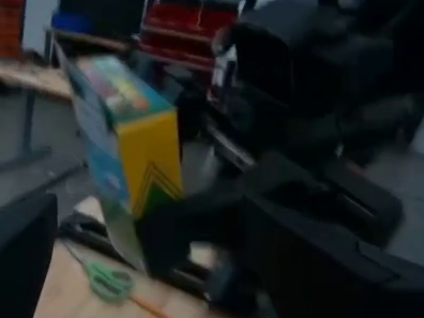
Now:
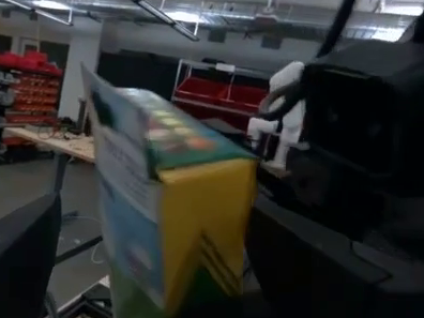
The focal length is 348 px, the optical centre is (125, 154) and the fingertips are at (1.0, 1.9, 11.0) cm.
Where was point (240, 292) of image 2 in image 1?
[182, 197]
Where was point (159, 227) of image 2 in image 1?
[121, 163]
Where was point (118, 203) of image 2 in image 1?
[94, 149]
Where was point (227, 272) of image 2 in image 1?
[172, 186]
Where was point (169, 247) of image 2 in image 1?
[130, 175]
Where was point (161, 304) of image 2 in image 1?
[130, 211]
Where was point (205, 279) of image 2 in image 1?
[157, 192]
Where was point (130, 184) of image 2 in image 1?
[98, 136]
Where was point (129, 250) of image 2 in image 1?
[105, 178]
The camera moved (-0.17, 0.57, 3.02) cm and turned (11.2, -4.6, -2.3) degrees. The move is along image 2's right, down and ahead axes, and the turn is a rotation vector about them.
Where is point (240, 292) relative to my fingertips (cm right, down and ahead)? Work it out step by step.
In image 1: (182, 197)
Lens distortion: small
Without the rotation = (182, 197) rotated by (-11.2, 4.6, 2.3) degrees = (211, 273)
Disparity in x = 211 - 240 = -29 px
Pixels from centre = 211 - 125 = 86 px
Depth = (focal length · move right - pixels from centre · move ahead) / disparity = (348 · (-0.17) - 86 · 3.02) / (-29) = (-59.16 - 259.72) / (-29) = -318.88 / (-29) = 11.0 cm
Right of the camera = (x - centre x) · depth / focal length = (240 - 125) · 11.0 / 348 = 3.6 cm
Down from the camera = (y - centre y) · depth / focal length = (292 - 154) · 11.0 / 348 = 4.4 cm
From the fingertips = (right, down, depth) - fingertips = (3.6, 4.4, 11.0) - (1.0, 1.9, 11.0) = (2.6, 2.5, 0.0) cm
Between the fingers? no
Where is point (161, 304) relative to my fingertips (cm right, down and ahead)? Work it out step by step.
In image 1: (130, 211)
Lens distortion: small
Without the rotation = (130, 211) rotated by (-11.2, 4.6, 2.3) degrees = (155, 285)
Disparity in y = 285 - 304 = -19 px
Pixels from centre = 285 - 154 = 131 px
Depth = (focal length · move down - pixels from centre · move ahead) / disparity = (348 · 0.57 - 131 · 3.02) / (-19) = (198.36 - 395.62) / (-19) = -197.26 / (-19) = 10.4 cm
Right of the camera = (x - centre x) · depth / focal length = (161 - 125) · 10.4 / 348 = 1.1 cm
Down from the camera = (y - centre y) · depth / focal length = (304 - 154) · 10.4 / 348 = 4.5 cm
From the fingertips = (right, down, depth) - fingertips = (1.1, 4.5, 10.4) - (1.0, 1.9, 11.0) = (0.1, 2.6, -0.6) cm
Between the fingers? no
